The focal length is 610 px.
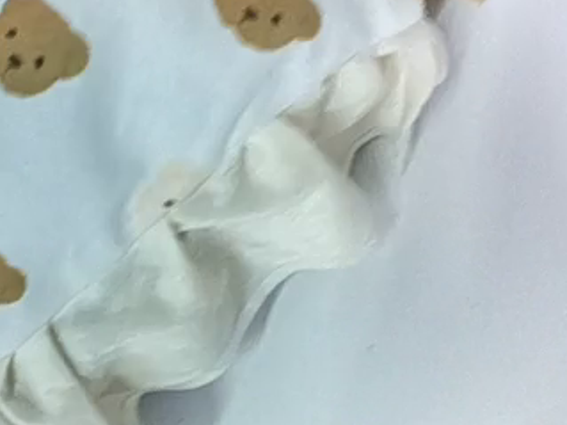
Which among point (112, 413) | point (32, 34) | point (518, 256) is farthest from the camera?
point (518, 256)

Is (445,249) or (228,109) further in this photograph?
(445,249)

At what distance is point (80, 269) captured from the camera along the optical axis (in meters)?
0.197

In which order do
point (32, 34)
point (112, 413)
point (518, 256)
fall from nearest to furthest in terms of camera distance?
point (32, 34)
point (112, 413)
point (518, 256)

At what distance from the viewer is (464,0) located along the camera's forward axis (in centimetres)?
33.2

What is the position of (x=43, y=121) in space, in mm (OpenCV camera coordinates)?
(-77, -30, 185)

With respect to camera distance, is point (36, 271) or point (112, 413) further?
point (112, 413)

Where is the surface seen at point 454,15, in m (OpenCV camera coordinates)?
(0.100, -0.112, 0.331)

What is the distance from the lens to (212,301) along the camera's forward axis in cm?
23.6

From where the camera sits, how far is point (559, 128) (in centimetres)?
29.9

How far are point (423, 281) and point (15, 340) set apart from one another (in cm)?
19.2

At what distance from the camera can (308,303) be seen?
30.8 cm

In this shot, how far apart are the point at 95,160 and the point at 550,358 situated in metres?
0.223

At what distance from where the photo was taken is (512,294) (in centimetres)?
28.4

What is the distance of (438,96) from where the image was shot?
1.052 ft

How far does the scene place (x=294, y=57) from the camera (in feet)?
0.676

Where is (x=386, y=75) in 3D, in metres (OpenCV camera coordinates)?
(0.040, -0.052, 0.229)

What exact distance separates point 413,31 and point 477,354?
0.153 metres

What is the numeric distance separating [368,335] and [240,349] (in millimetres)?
67

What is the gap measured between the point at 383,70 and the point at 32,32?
0.127 m

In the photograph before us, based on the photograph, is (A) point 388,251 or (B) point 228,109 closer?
(B) point 228,109

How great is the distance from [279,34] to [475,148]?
0.147 meters

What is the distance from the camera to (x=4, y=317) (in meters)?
0.192
